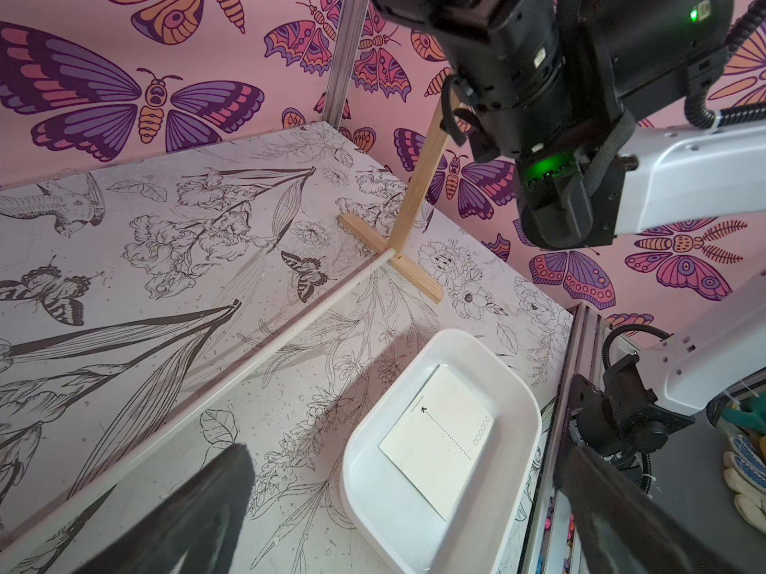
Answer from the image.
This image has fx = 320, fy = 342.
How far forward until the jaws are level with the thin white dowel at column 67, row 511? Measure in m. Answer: That'd be 0.084 m.
